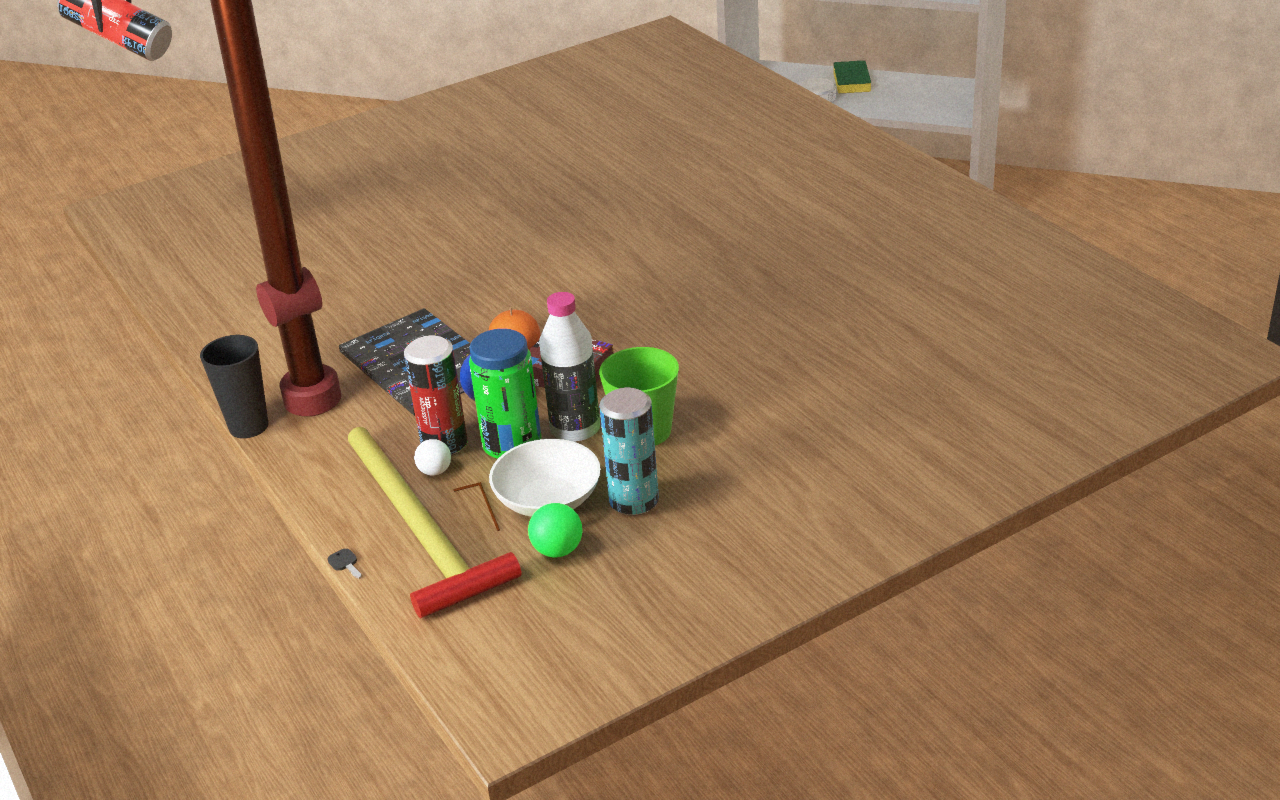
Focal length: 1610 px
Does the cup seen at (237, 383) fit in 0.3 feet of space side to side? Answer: yep
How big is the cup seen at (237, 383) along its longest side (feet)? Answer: Maybe 0.4 feet.
